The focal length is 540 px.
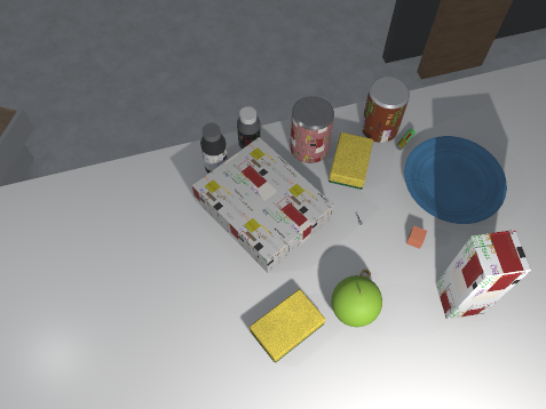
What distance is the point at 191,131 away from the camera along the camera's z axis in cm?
210.0

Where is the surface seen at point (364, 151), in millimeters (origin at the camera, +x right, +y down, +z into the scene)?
(171, -99, 1009)

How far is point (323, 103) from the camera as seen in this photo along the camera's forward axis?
3.150 ft

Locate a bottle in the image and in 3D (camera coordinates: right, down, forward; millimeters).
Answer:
(247, 127), at (-44, -138, 985)

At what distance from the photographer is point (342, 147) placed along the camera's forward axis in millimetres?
1012

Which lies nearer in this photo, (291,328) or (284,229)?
(291,328)

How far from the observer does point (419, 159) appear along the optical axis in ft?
3.350

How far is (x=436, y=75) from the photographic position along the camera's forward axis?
225.7 cm

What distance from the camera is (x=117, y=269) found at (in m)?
0.922

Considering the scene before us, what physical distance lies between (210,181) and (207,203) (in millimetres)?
40

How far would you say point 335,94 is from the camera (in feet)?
7.222

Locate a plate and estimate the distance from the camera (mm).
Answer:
[455, 179], 1009 mm

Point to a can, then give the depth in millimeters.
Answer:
(385, 109), 965 millimeters

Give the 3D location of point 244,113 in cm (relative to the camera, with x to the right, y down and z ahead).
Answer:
(-4.9, -16.1, 97.7)

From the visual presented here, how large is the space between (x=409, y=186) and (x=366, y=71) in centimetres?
139.0

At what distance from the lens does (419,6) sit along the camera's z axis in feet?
6.748

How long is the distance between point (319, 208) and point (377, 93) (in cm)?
23.8

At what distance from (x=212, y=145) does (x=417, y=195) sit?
1.233 feet

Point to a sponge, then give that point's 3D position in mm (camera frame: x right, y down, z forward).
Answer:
(286, 325), at (22, 189, 848)
